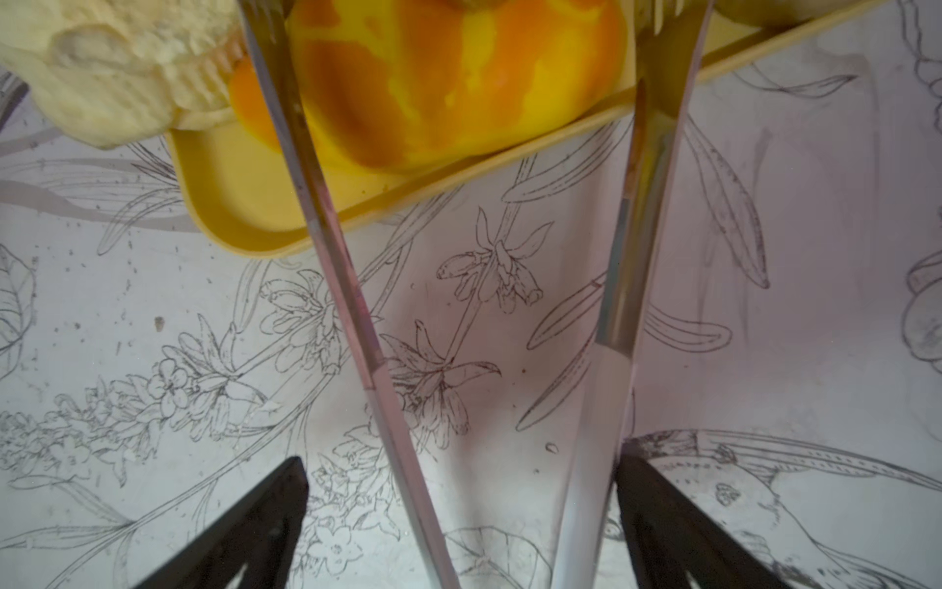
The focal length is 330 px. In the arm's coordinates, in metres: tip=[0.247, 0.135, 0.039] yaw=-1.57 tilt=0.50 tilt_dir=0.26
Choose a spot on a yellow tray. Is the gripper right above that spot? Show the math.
Yellow tray: at (237, 189)
Where the gripper would land: (476, 431)
Offset right in the picture ≈ -0.097 m
Offset up in the picture ≈ 0.089 m
Picture right, in the arm's axes = (cos(yaw), sin(yaw)) = (cos(-1.57), sin(-1.57)) = (0.001, -1.000)
Picture up, in the arm's axes = (-sin(yaw), cos(yaw)) = (1.000, 0.001)
Move = offset right × picture right + offset up × picture up = -0.097 × (0.001, -1.000) + 0.089 × (1.000, 0.001) = (0.089, 0.097) m
Goal = tip + move = (0.247, 0.135) + (0.089, 0.097) = (0.336, 0.232) m
Length of the move = √(0.089² + 0.097²) = 0.132 m
Lined up (within 0.02 m)? 0.132 ≥ 0.02, so no
